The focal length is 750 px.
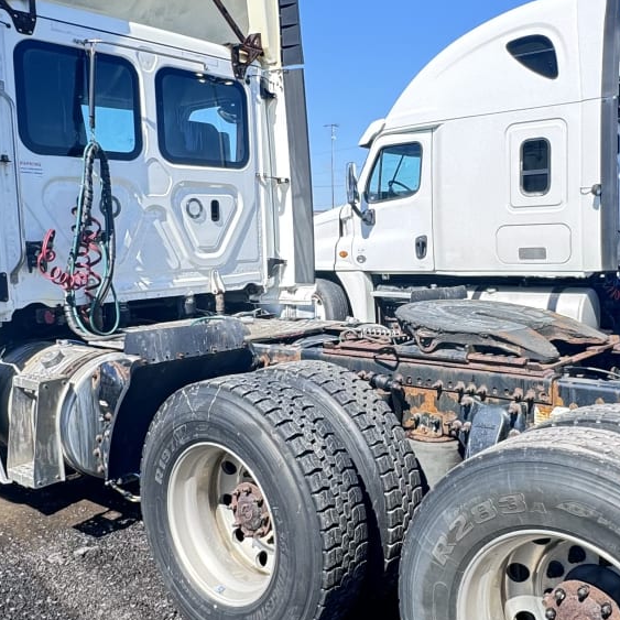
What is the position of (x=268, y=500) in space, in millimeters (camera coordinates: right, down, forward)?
(-159, 768, 3033)

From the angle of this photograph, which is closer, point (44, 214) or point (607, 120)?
point (44, 214)

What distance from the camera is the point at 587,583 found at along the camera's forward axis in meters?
2.35

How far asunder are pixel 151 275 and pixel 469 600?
141 inches

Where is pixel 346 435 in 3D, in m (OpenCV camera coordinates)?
(0.16, 0.53, 3.13)

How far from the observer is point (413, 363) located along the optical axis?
3.42 m

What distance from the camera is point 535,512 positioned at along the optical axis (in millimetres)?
2194

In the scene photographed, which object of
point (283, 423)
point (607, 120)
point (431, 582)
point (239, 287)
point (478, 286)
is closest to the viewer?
point (431, 582)

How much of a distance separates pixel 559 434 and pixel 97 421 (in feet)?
8.92

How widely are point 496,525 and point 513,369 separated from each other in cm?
99

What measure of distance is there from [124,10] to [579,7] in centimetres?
442

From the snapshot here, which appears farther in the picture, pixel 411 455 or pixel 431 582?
pixel 411 455

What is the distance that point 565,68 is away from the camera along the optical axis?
7.37m

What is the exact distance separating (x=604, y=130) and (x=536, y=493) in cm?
592

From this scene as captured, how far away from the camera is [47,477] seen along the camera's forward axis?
4.52 meters

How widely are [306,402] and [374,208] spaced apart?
627 cm

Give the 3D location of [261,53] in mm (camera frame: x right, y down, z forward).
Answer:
(-355, -1982, 5805)

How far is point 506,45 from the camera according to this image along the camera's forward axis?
7811 millimetres

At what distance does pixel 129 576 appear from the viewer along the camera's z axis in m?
4.13

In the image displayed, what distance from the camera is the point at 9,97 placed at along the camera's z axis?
470 centimetres

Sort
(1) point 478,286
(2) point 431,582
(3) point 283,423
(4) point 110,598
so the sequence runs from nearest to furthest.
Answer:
(2) point 431,582, (3) point 283,423, (4) point 110,598, (1) point 478,286

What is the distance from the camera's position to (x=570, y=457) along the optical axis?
216 cm

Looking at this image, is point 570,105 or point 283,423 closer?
point 283,423
